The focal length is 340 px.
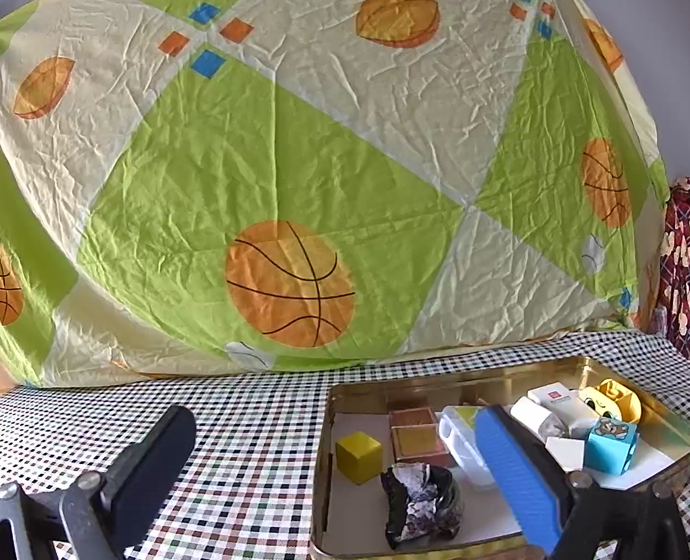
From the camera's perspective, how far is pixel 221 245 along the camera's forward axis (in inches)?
15.18

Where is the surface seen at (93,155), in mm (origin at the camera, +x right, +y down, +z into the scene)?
(-335, -179, 342)

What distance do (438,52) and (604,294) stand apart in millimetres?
471

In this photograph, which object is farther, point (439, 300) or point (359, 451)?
point (439, 300)

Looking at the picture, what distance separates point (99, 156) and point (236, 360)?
1.135 ft

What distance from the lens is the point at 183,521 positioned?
0.589 ft

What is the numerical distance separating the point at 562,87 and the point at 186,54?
1.901ft

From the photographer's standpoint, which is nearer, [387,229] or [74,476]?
[74,476]

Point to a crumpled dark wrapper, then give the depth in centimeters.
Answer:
(421, 502), 15.6 centimeters

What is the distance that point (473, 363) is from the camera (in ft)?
1.404

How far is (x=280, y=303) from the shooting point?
40.1cm

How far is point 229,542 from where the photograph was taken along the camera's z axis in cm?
16.5

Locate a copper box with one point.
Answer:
(414, 433)

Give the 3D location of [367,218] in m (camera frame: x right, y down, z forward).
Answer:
(0.027, -0.074, 0.404)

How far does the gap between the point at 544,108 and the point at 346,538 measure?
59.5 centimetres

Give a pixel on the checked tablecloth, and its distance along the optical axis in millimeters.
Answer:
[233, 486], 226 millimeters

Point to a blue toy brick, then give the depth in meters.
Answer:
[611,444], 0.171 meters

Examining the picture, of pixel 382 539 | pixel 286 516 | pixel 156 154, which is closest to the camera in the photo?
pixel 382 539

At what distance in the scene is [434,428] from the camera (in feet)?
0.849

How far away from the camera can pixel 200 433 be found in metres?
0.305

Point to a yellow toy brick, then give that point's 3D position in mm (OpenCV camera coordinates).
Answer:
(359, 458), at (11, 126, 217)

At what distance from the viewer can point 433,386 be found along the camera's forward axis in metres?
0.300
